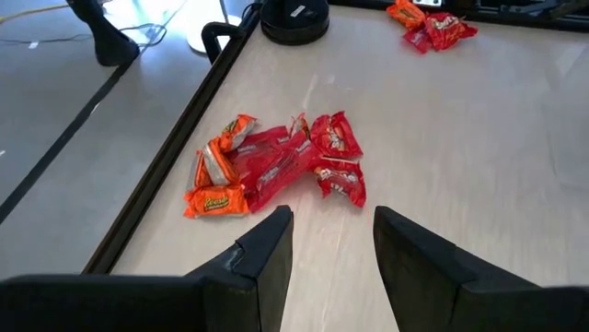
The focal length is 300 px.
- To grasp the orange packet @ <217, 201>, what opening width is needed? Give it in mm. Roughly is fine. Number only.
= 36
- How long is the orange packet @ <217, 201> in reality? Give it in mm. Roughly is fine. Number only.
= 70
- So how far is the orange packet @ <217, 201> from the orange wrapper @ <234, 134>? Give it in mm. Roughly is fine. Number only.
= 97
